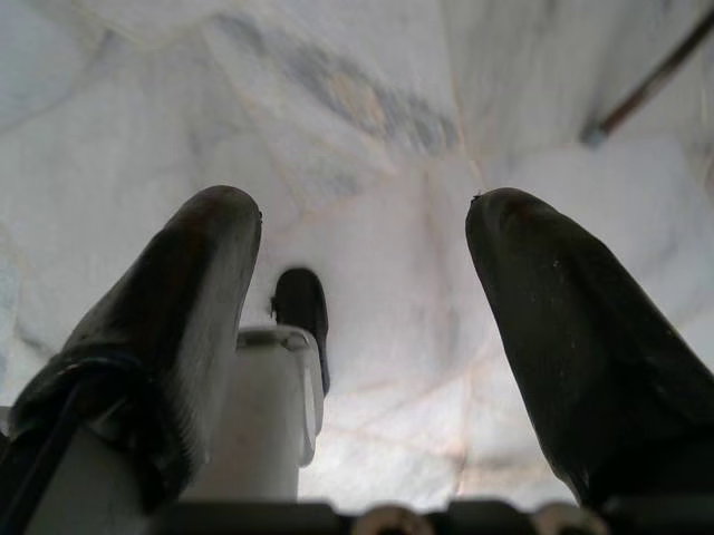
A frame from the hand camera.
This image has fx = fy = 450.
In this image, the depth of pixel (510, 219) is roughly 8.4 centimetres.
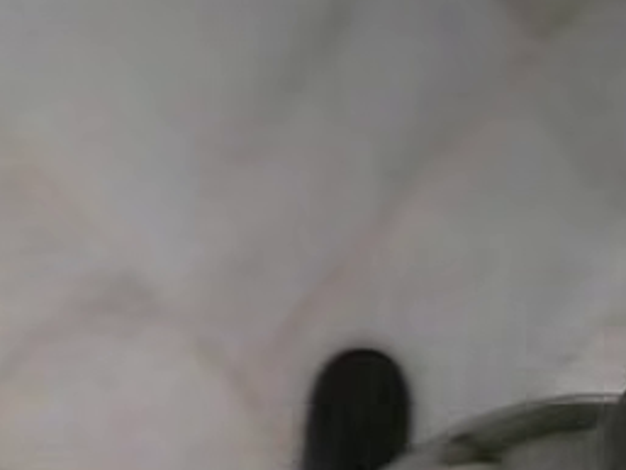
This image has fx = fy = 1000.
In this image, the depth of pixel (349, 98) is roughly 62.2 centimetres.
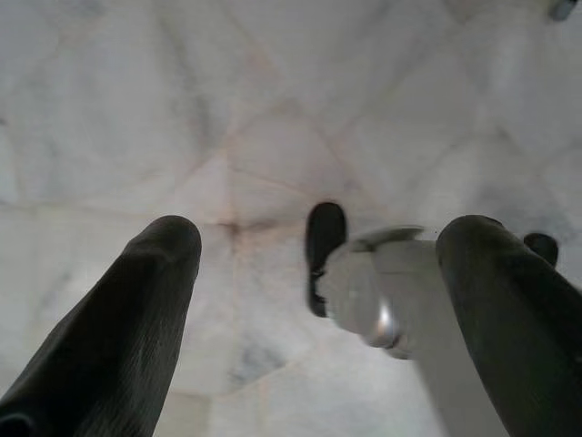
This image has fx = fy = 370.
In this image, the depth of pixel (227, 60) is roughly 59.7 centimetres.
